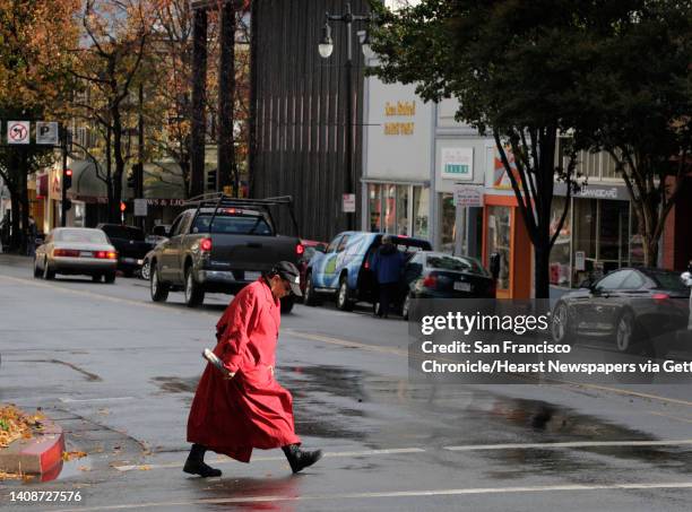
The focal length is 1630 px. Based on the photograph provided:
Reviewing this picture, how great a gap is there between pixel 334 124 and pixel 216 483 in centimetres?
4662

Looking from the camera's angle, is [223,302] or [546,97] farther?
[223,302]

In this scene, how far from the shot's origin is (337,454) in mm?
12805

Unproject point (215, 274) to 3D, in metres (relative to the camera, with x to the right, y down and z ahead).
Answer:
(-2.55, 0.35, 31.73)

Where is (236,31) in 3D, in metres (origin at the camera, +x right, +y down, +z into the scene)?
(-4.51, -9.30, 67.25)

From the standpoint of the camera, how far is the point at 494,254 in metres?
42.8

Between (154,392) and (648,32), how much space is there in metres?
13.8

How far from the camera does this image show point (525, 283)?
44.6 m

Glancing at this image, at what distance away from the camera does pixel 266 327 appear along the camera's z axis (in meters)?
11.5

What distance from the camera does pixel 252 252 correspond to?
31812mm

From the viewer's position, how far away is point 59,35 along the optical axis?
64.6 metres

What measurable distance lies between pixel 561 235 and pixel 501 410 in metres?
26.0

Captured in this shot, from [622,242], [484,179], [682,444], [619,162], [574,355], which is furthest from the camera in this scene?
[484,179]

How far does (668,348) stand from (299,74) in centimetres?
3826

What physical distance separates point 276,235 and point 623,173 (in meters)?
6.93

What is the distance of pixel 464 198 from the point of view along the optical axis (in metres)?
39.2

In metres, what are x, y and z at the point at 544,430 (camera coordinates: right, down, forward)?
(1.78, 1.56, 14.57)

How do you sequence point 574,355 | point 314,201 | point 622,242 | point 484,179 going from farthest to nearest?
1. point 314,201
2. point 484,179
3. point 622,242
4. point 574,355

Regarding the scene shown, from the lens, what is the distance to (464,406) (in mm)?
16438

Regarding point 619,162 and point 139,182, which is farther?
point 139,182

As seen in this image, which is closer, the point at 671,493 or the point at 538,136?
the point at 671,493

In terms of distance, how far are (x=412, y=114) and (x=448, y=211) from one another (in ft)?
13.3

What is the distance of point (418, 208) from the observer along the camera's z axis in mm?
51531
